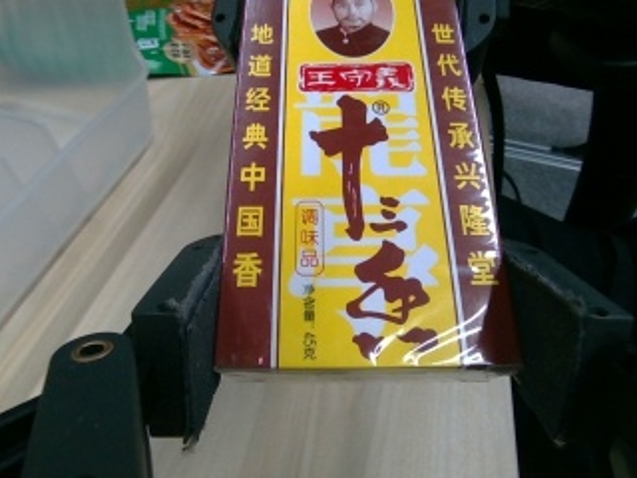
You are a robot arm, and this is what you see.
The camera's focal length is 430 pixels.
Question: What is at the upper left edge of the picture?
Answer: A translucent plastic container

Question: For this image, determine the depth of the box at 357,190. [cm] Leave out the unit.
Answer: 8.6

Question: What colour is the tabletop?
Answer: The tabletop is a light beige wood colour.

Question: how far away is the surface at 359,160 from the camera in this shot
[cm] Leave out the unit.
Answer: 8.9

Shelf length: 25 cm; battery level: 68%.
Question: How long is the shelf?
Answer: The shelf is 25 cm long.

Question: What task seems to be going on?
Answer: Picking up a packaged seasoning box

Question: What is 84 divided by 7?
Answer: 84 divided by 7 is 12.

